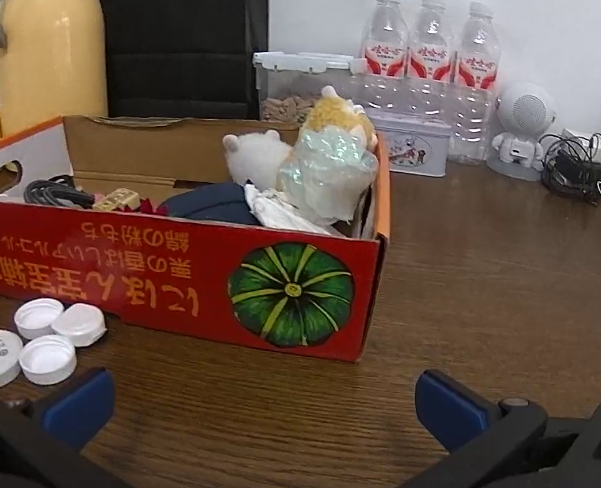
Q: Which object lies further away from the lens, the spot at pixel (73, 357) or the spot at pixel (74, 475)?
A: the spot at pixel (73, 357)
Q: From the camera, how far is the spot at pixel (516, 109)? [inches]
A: ~21.8in
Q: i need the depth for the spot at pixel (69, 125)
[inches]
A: ~17.2in
